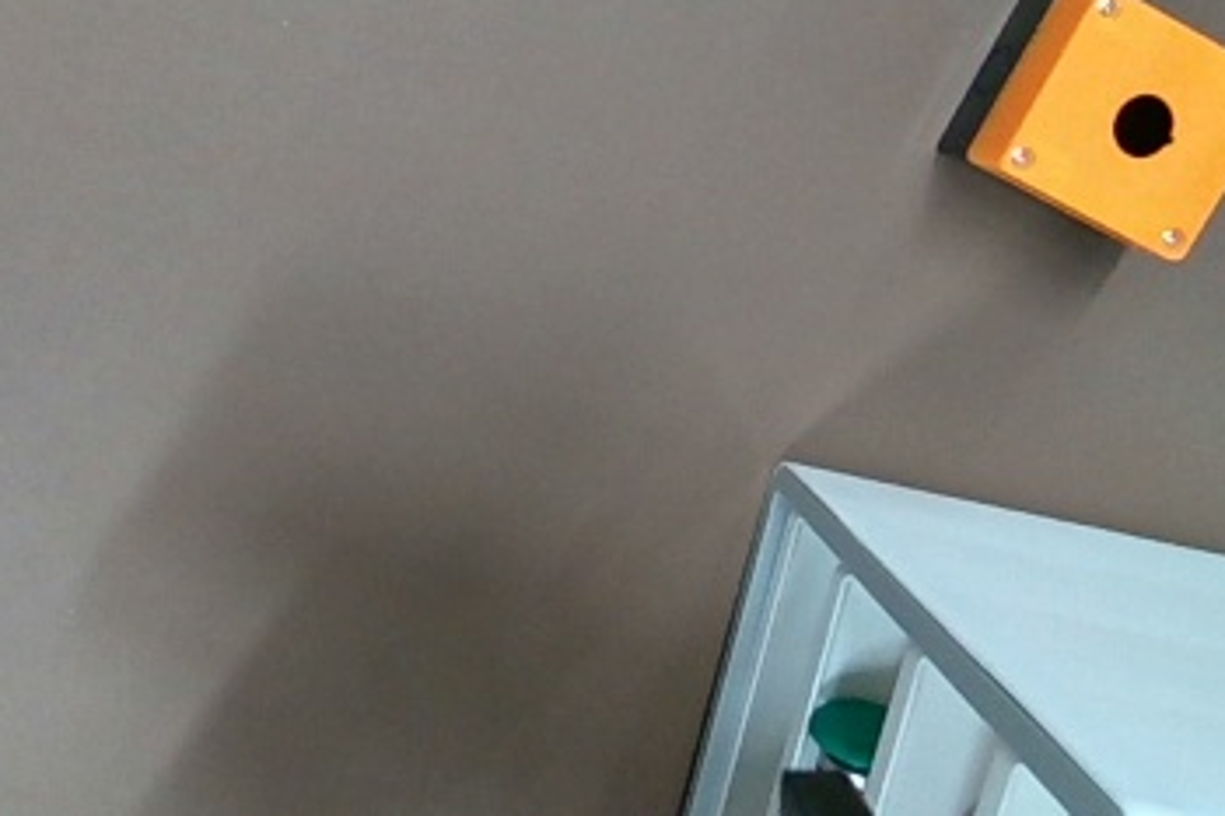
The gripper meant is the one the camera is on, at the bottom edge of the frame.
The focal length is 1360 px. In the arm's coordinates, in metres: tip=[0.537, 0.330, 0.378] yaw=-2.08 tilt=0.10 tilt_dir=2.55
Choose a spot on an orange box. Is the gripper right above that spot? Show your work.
Orange box: pixel (1104, 106)
Going straight down, the gripper lands at: (440, 255)
Error right in the image ≈ 0.231 m
Error up in the image ≈ 0.060 m
Image right, in the arm's axes = (cos(yaw), sin(yaw)) = (cos(-2.08), sin(-2.08)) = (-0.487, -0.873)
Image up, in the arm's axes = (-sin(yaw), cos(yaw)) = (0.873, -0.487)
Move = error right × image right + error up × image up = 0.231 × (-0.487, -0.873) + 0.060 × (0.873, -0.487) = (-0.060, -0.231) m
New position = tip + move = (0.537, 0.330) + (-0.060, -0.231) = (0.477, 0.099) m
Distance to move = √((-0.060)² + (-0.231)²) = 0.239 m
Lined up (within 0.02 m)? 0.239 ≥ 0.02, so no
